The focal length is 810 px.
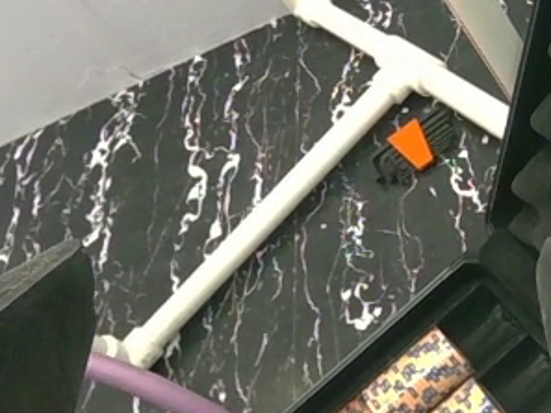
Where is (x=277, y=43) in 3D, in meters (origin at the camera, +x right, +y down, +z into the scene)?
(0.003, -0.176, 0.856)

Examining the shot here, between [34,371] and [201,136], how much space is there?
0.74 metres

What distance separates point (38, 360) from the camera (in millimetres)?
123

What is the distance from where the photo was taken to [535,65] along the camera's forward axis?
0.45m

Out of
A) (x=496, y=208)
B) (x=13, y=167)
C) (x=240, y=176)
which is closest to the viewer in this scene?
(x=496, y=208)

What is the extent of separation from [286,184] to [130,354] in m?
0.20

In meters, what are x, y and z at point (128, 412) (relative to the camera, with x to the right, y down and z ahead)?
(-0.125, 0.177, 0.717)

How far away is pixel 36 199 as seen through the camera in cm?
96.6

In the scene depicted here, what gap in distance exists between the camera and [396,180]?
2.206 feet

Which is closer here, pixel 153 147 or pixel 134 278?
pixel 134 278

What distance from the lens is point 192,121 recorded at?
87.3 cm

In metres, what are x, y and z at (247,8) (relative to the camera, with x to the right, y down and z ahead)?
(-0.029, -0.218, 0.873)

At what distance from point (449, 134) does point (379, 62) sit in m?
0.10

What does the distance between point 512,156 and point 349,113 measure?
0.23 meters

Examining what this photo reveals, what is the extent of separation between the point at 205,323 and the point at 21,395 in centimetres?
60.5

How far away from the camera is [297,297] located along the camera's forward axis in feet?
2.21

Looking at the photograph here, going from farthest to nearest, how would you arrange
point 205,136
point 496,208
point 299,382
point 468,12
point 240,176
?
point 205,136 > point 240,176 > point 299,382 > point 496,208 > point 468,12

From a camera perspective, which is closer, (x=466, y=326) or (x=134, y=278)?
(x=466, y=326)

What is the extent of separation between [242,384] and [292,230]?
138mm

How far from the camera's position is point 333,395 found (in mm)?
560

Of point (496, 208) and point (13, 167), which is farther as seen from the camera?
point (13, 167)

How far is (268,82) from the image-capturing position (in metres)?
0.83

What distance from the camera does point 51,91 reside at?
1.00 meters
